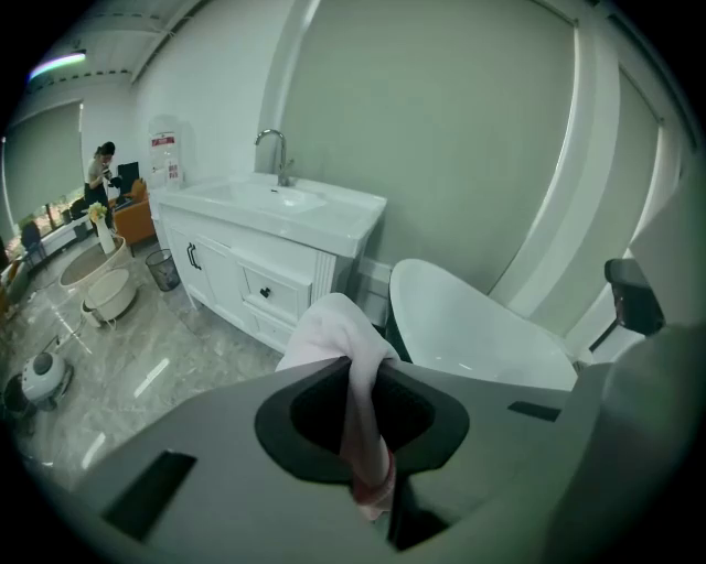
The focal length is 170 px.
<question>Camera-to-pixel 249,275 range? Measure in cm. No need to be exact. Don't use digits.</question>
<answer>forty-eight centimetres</answer>
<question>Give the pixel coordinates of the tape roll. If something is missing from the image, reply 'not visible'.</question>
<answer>not visible</answer>
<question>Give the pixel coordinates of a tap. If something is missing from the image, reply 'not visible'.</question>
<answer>282,159</answer>
